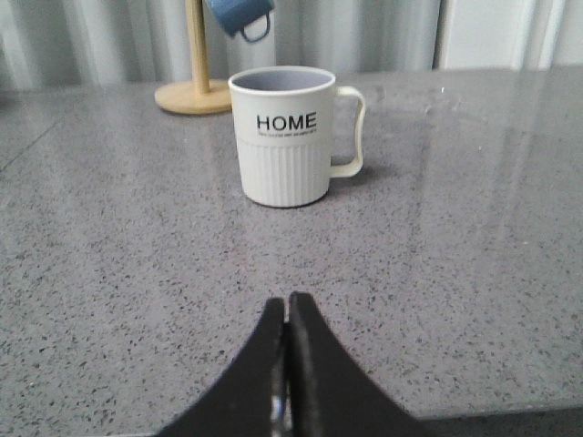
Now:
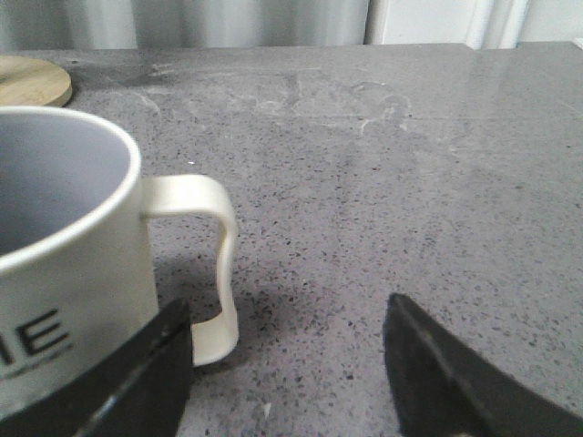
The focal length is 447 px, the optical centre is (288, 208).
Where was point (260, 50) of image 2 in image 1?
[357, 75]
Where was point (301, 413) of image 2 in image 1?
[390, 196]
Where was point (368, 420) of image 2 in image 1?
[421, 198]
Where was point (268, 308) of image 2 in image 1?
[372, 171]
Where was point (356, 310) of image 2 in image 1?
[417, 172]
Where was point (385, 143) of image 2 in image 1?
[441, 116]
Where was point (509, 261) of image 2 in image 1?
[506, 159]
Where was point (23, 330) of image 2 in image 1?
[307, 116]
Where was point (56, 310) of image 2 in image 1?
[315, 112]
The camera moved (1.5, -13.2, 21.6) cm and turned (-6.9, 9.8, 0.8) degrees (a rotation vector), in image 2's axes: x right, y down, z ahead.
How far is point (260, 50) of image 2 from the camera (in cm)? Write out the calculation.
In image 1: (357, 75)
Lens distortion: small
With the camera's turn undone = (357, 75) rotated by (6.9, -9.8, -0.8) degrees = (279, 15)
Parallax in y = 15 - 50 = -35 px
Pixels from centre = 15 - 208 = -193 px
Depth = (focal length * move down - pixels from centre * move ahead) / parallax = (447 * (-13.2) - (-193) * 21.6) / (-35) = (-5900.4 - (-4168.8)) / (-35) = -1731.6 / (-35) = 49.5 cm
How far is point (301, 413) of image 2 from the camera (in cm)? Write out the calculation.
In image 1: (390, 196)
Lens distortion: small
With the camera's turn undone = (390, 196) rotated by (6.9, -9.8, -0.8) degrees = (312, 142)
Parallax in y = 142 - 413 = -271 px
Pixels from centre = 142 - 208 = -66 px
Depth = (focal length * move down - pixels from centre * move ahead) / parallax = (447 * (-13.2) - (-66) * 21.6) / (-271) = (-5900.4 - (-1425.6)) / (-271) = -4474.8 / (-271) = 16.5 cm
